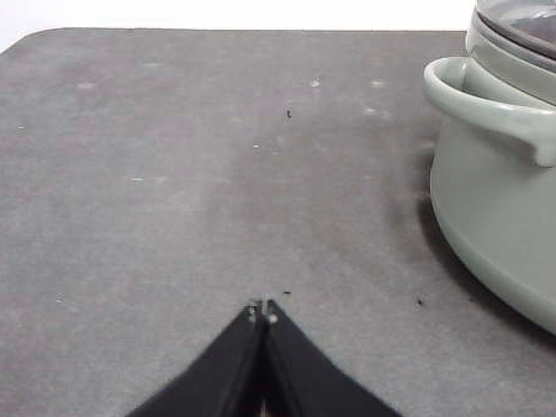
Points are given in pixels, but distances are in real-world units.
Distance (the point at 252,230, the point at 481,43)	17.1 cm
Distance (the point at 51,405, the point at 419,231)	23.3 cm
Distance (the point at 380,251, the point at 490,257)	7.4 cm
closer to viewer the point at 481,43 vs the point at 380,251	the point at 481,43
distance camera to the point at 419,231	36.0 cm
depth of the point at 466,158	28.1 cm
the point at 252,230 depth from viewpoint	35.8 cm
